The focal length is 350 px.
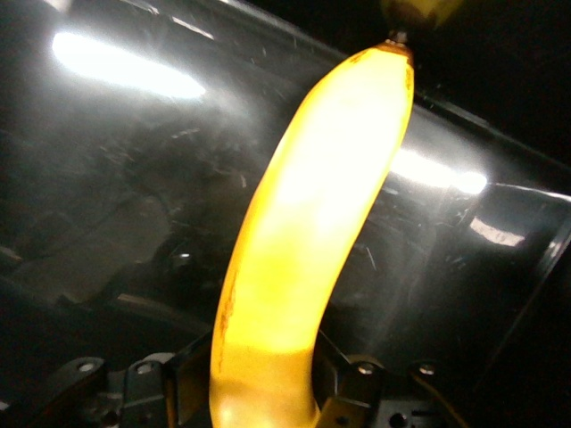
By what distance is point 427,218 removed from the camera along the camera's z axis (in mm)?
149

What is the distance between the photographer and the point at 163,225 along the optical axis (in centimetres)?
15.2

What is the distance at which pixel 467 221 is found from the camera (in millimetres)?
149

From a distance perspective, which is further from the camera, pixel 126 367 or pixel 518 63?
pixel 126 367

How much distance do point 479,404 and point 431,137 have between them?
0.322 ft

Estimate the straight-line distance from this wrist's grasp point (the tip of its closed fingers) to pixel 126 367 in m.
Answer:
0.068

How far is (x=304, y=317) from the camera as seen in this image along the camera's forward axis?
11.0 centimetres

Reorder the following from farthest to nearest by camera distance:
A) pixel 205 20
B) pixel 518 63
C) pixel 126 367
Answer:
pixel 126 367
pixel 205 20
pixel 518 63

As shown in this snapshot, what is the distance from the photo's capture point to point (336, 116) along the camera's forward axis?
0.338ft

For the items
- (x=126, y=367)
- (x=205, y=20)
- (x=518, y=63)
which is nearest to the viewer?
(x=518, y=63)

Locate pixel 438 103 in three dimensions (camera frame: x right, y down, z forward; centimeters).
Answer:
(6.1, -4.6, 13.9)

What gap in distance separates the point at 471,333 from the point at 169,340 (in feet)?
0.458

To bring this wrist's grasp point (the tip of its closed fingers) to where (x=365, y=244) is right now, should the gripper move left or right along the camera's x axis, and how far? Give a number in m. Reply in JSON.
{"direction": "right", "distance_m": 0.044}

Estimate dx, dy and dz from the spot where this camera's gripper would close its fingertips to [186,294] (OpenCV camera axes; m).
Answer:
(-0.036, -0.027, -0.007)

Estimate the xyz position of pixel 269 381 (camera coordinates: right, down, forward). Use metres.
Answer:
(-0.006, 0.053, 0.113)

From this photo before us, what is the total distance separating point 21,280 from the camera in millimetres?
158

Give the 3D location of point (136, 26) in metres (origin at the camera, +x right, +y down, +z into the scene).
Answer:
(-0.062, -0.078, 0.139)

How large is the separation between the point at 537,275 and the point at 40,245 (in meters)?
0.223

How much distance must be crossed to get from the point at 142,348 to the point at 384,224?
12.6 centimetres

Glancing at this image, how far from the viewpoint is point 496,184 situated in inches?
5.75

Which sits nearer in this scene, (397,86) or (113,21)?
(397,86)

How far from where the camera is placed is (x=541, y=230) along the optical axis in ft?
0.488

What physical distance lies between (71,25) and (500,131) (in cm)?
18.0

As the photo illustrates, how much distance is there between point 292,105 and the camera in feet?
0.468

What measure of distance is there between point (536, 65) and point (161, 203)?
141mm
